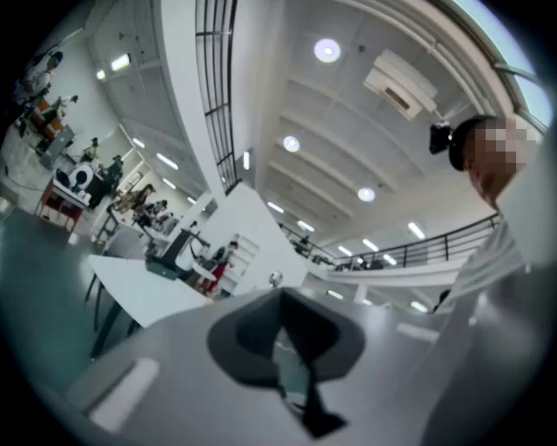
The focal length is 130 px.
### Could you check if point (285, 146) is closer to the camera than 1.6 m? (yes/no)
No

### Could you check if point (344, 117) is closer to the camera than 2.1 m? (yes/no)
No

### Could you check if point (364, 286) is closer to the camera than 2 m? (yes/no)
No

